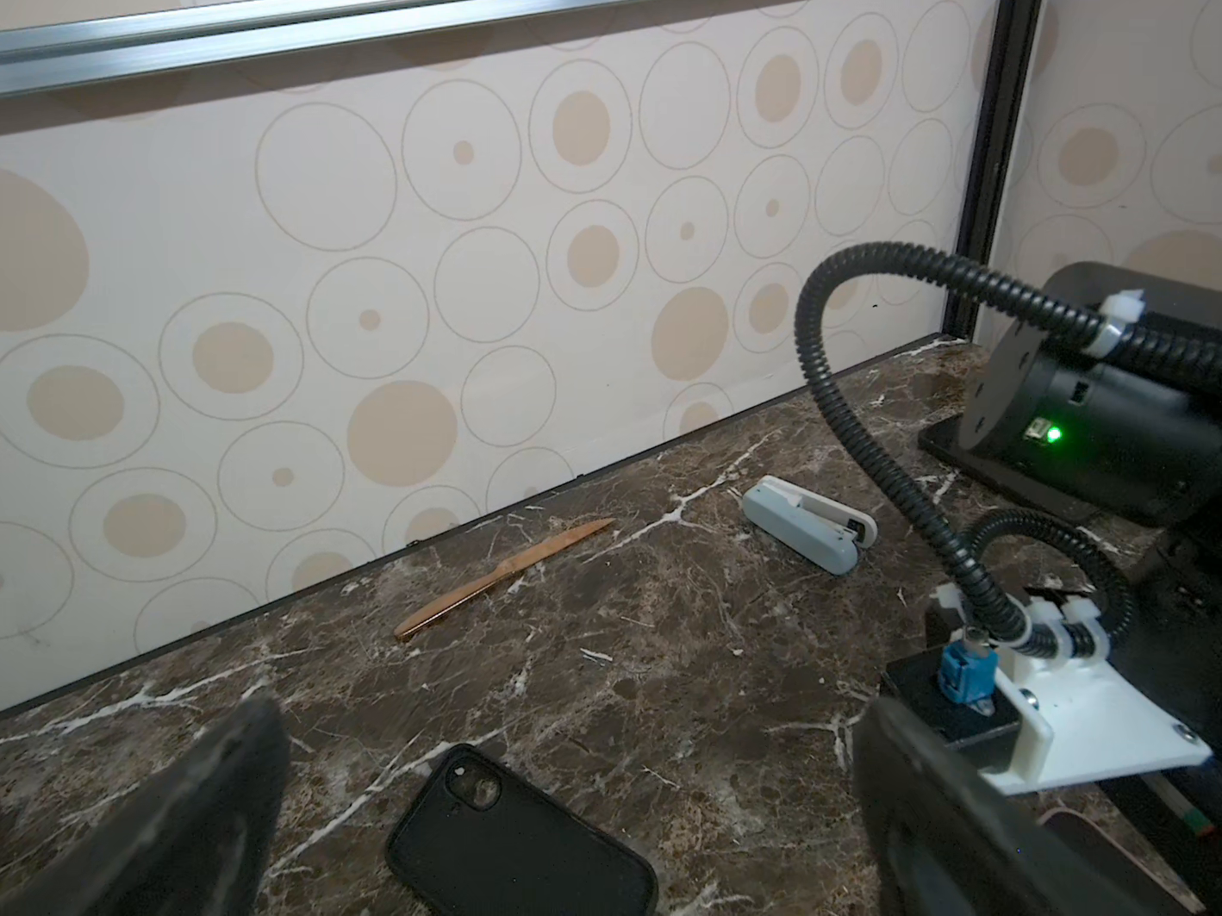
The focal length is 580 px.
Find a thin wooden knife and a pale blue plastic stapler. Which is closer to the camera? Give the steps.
Thin wooden knife: at (580, 533), depth ≈ 54.5 cm
Pale blue plastic stapler: at (810, 522), depth ≈ 48.0 cm
Comparison: 48.0 < 54.5
Closer: pale blue plastic stapler
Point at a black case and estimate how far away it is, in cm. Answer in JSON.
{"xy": [522, 860], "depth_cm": 32.7}
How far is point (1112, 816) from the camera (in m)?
0.308
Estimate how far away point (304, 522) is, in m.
0.552
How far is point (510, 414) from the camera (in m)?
0.606
